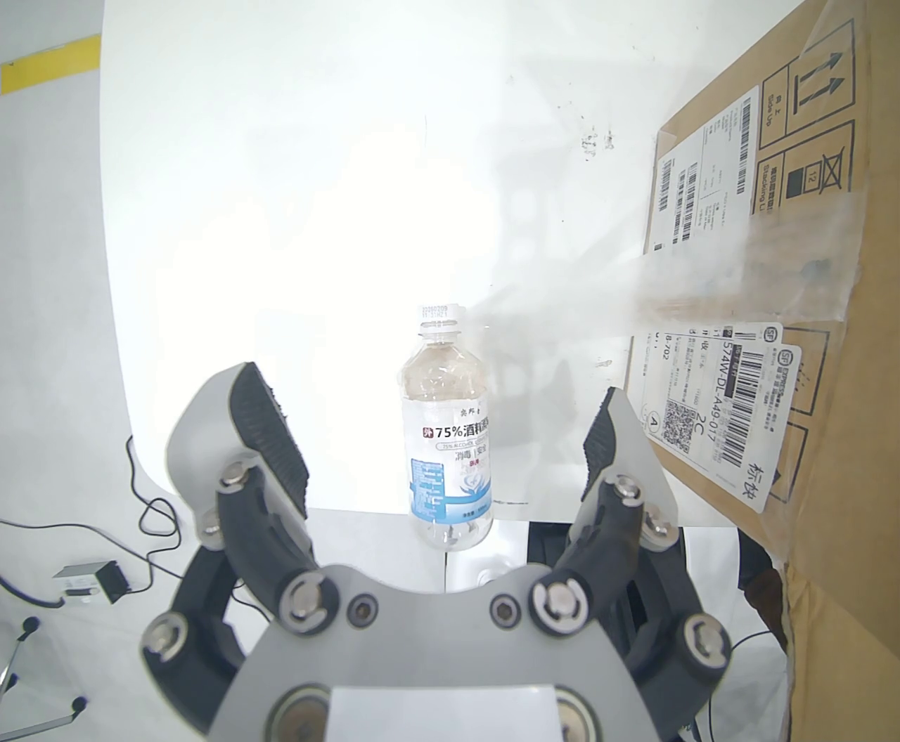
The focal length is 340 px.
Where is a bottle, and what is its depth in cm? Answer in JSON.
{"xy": [445, 385], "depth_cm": 21.5}
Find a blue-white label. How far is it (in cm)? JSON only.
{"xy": [448, 457], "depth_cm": 21.7}
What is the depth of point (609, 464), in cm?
10.1
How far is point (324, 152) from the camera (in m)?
0.251
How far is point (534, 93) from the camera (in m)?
0.236
